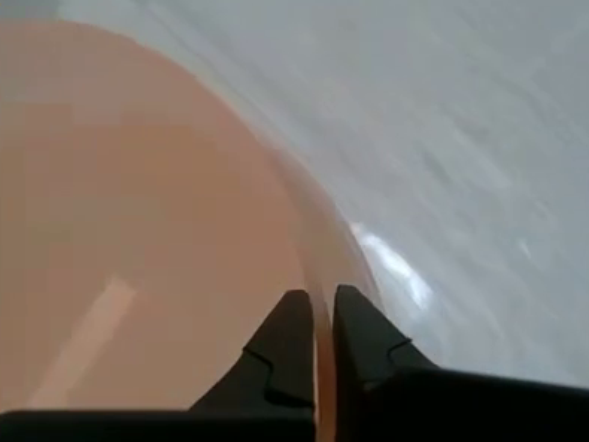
(1) Could you estimate how far pixel x=518, y=365 is from the camera (centimetres)? Answer in a sentence.
Solution: The range from the camera to pixel x=518, y=365 is 19.5 centimetres.
(2) From where the camera is, is pixel x=555, y=48 the more distant one compared to pixel x=498, y=368? Write 1 for yes and 0 for no.
Solution: 1
(3) Give me the range from the camera to pixel x=446, y=99. Use centimetres. Answer in a sentence.
Solution: Along the camera's viewing axis, pixel x=446, y=99 is 23.8 centimetres out.
(4) i need the depth for pixel x=52, y=188
Use centimetres. Answer in a sentence.
Solution: Relative to the camera, pixel x=52, y=188 sits at a depth of 16.6 centimetres.
